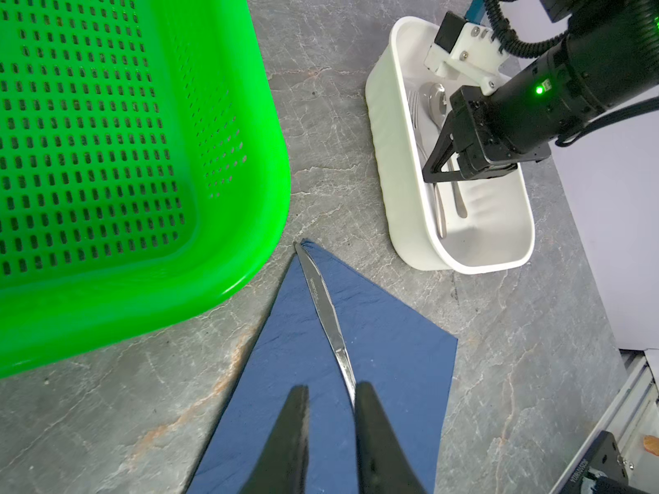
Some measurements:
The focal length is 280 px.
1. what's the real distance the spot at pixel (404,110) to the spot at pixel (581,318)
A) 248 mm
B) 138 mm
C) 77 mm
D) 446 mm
D)
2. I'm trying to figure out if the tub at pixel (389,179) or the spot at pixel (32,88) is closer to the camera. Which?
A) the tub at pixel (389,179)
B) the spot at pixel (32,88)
B)
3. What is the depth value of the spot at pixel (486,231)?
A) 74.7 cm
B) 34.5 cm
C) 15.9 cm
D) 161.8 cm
B)
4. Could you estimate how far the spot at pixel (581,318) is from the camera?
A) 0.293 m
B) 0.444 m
B)
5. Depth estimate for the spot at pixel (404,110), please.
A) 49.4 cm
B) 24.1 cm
B)
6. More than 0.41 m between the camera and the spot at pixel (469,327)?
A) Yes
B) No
B)
